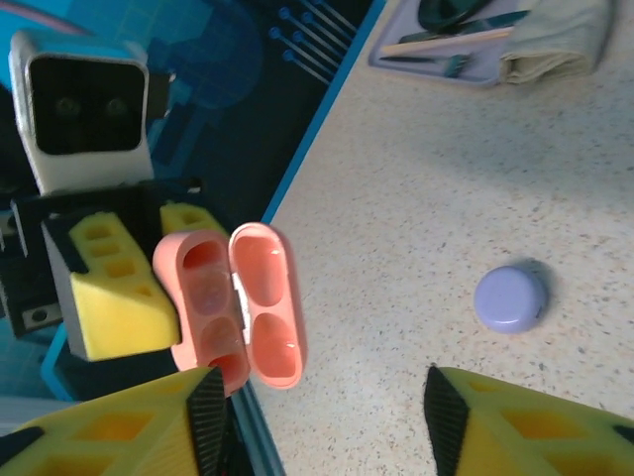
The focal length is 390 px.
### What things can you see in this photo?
Yellow gripper fingers, another robot arm, an open pink case, a small lavender round object, a tray with tools and a folded cloth

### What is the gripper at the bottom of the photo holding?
Nothing

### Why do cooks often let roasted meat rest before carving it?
Resting helps the meat keep more of its juices when it is cut.

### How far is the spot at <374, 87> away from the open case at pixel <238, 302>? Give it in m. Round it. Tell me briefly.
From the spot at <374, 87> to the open case at pixel <238, 302> it is 0.52 metres.

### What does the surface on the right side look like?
A pale, speckled countertop

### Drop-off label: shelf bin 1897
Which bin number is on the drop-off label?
The label gives bin number 1897.

